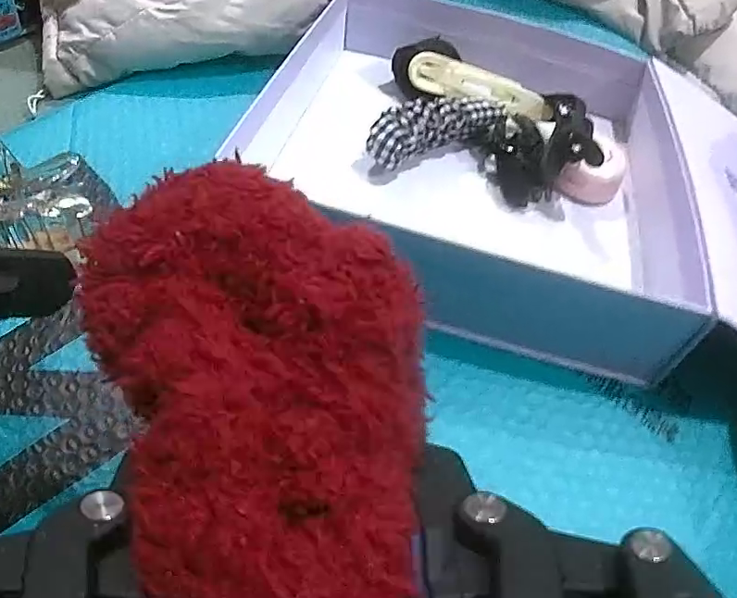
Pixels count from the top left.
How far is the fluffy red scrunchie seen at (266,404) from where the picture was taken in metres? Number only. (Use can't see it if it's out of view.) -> 0.086
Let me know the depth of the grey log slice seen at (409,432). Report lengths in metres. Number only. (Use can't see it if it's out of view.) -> can't see it
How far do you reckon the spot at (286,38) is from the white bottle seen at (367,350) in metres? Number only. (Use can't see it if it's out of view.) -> can't see it
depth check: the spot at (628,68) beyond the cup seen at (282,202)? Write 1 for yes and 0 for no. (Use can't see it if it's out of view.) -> can't see it
